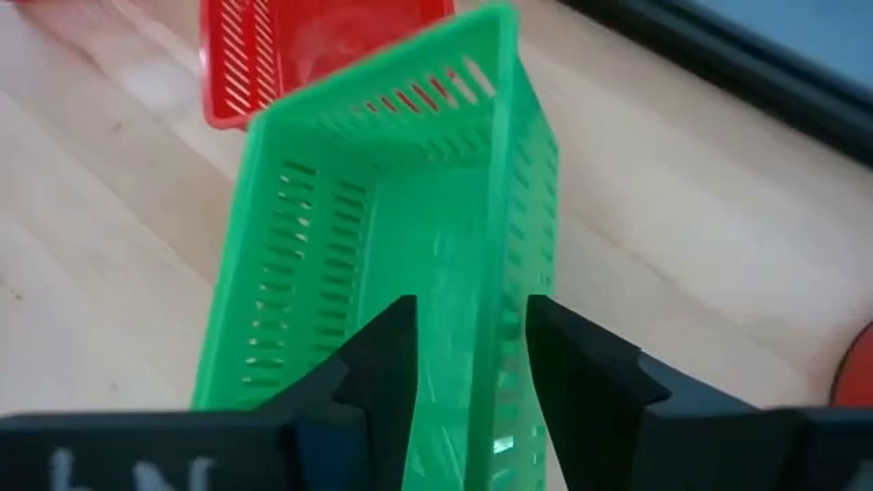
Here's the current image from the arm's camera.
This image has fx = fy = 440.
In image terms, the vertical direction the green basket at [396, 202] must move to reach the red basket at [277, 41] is up.
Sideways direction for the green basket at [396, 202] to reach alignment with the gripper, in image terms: right.
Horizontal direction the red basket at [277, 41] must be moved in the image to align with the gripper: right.
